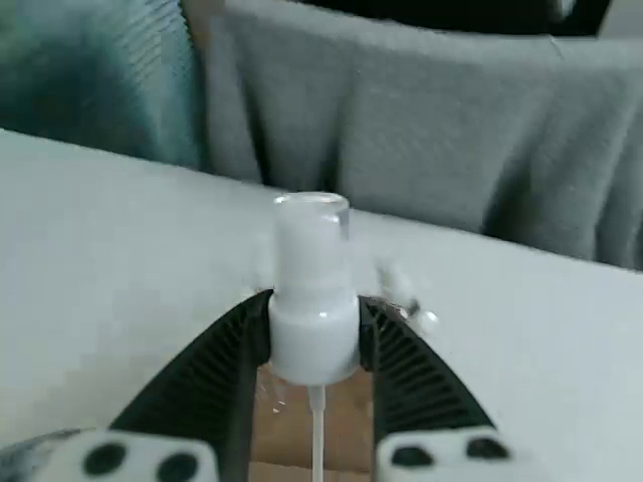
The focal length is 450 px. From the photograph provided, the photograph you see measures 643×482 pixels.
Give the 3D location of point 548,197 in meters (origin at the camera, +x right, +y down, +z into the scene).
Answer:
(0.244, -0.050, 0.516)

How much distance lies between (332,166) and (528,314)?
27.9 cm

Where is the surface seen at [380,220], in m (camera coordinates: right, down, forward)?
(0.059, -0.026, 0.562)

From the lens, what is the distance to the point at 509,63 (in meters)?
0.410

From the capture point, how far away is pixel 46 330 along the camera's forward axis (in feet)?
1.470

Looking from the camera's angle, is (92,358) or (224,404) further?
(92,358)

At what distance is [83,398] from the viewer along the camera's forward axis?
0.403 metres

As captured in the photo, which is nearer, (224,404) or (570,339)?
(224,404)

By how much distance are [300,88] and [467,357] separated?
1.076ft

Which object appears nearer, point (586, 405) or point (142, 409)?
point (142, 409)

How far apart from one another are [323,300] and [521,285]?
0.434m

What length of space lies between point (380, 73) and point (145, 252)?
0.324m

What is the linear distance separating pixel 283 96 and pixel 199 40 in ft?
0.392

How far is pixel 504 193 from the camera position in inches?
21.15

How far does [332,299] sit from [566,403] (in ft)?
1.244

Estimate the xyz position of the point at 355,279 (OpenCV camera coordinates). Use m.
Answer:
(0.025, 0.042, 0.500)

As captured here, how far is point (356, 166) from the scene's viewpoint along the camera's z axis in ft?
1.696

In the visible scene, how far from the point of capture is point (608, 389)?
16.51 inches

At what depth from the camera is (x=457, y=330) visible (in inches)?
18.07

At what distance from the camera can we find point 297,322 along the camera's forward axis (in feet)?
0.395

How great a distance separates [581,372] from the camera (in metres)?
0.431
